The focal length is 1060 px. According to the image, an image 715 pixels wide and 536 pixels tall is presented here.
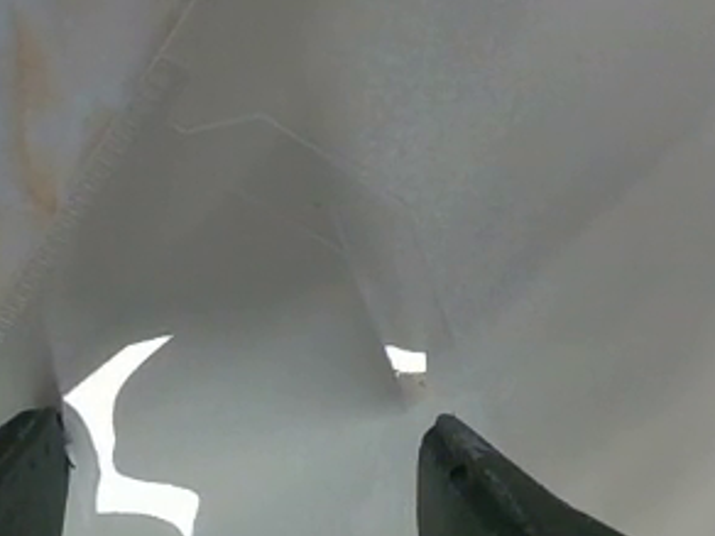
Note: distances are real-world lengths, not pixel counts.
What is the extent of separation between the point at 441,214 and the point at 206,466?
0.051 metres

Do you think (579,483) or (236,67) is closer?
(236,67)

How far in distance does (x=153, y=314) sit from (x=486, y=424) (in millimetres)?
56

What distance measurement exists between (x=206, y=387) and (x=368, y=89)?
0.048m

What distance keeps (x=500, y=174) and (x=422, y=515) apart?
47mm

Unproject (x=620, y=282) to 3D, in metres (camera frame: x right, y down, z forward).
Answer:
(0.038, 0.002, 0.161)

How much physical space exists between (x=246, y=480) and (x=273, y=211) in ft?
0.149

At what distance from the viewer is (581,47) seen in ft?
0.468

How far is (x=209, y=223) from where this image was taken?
0.140m

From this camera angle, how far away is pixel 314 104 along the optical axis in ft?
0.447

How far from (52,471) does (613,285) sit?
85 mm

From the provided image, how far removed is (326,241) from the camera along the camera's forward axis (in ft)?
0.476

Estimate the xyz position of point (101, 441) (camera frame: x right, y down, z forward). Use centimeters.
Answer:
(-3.8, 2.5, 15.1)

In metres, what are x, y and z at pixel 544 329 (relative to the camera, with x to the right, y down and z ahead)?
(0.027, 0.009, 0.161)

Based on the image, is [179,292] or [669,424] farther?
[669,424]

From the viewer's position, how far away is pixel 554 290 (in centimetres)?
15.8

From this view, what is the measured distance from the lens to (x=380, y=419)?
16.2 cm

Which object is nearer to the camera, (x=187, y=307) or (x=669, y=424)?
(x=187, y=307)

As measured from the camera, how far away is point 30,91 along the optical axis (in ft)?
0.416

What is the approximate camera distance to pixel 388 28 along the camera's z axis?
0.442 ft

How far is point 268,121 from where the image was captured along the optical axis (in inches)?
5.34
